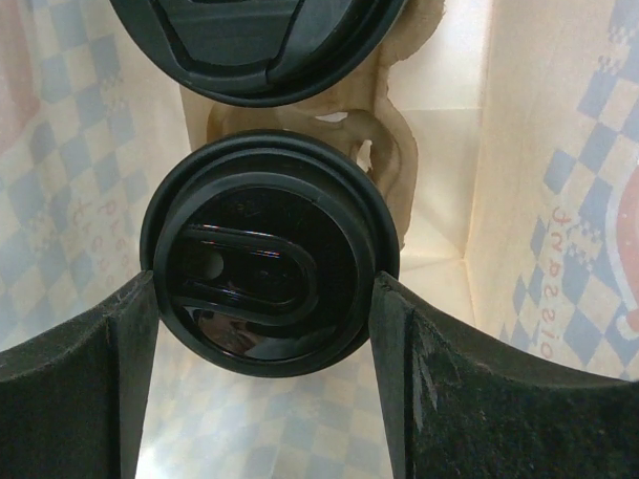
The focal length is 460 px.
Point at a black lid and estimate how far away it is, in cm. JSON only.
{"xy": [269, 235], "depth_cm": 14.0}
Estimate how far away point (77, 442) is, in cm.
8.0
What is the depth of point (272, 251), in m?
0.141
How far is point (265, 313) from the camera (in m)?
0.148
